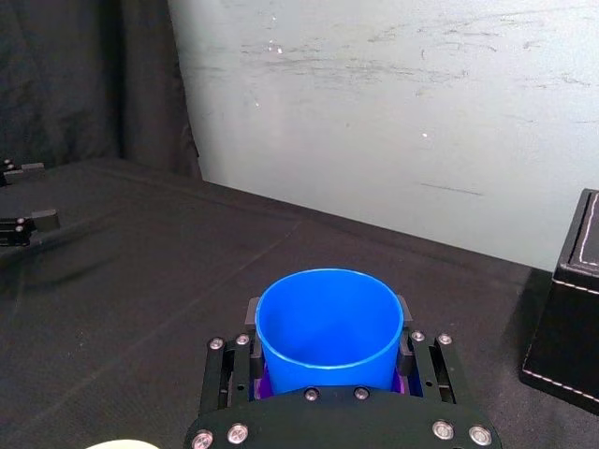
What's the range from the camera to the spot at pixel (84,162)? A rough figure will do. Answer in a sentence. The camera sees the spot at pixel (84,162) at a depth of 77 cm.
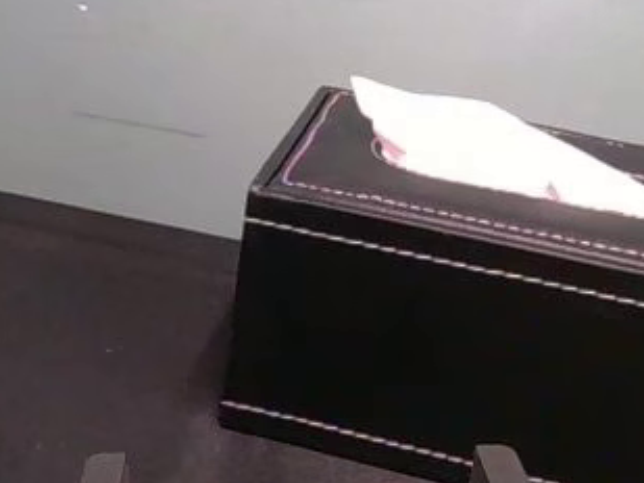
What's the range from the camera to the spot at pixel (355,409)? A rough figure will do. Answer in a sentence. The camera sees the spot at pixel (355,409) at a depth of 28 cm.
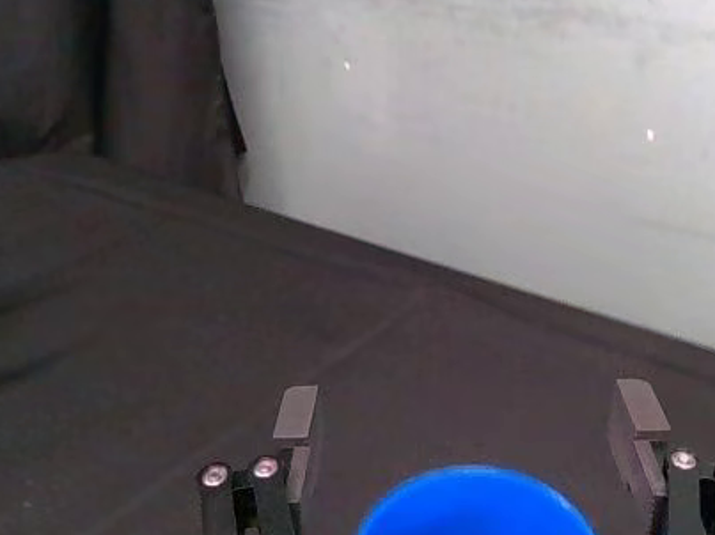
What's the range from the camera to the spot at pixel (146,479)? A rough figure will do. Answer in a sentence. The camera sees the spot at pixel (146,479) at a depth of 35 cm.
